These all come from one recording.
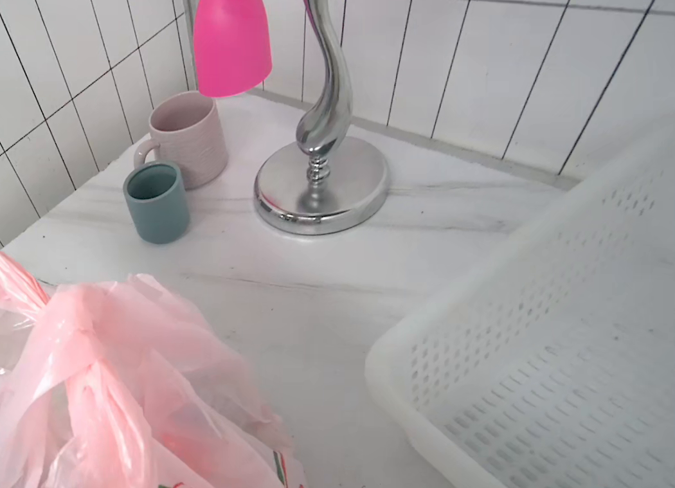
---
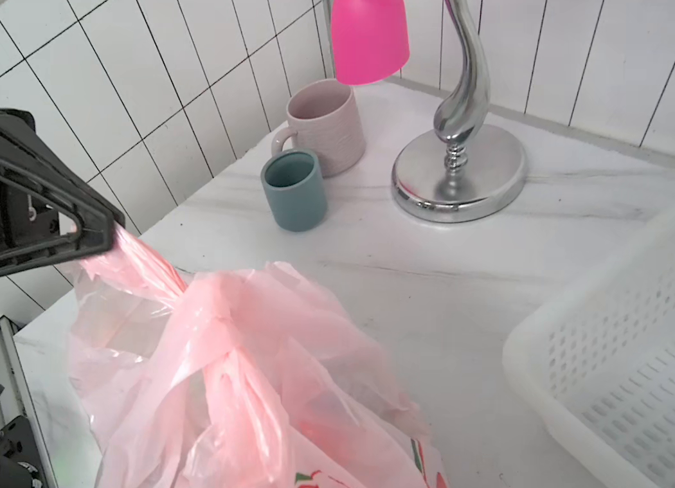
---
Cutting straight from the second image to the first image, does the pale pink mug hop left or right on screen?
Left

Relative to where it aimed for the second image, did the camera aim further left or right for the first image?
Right

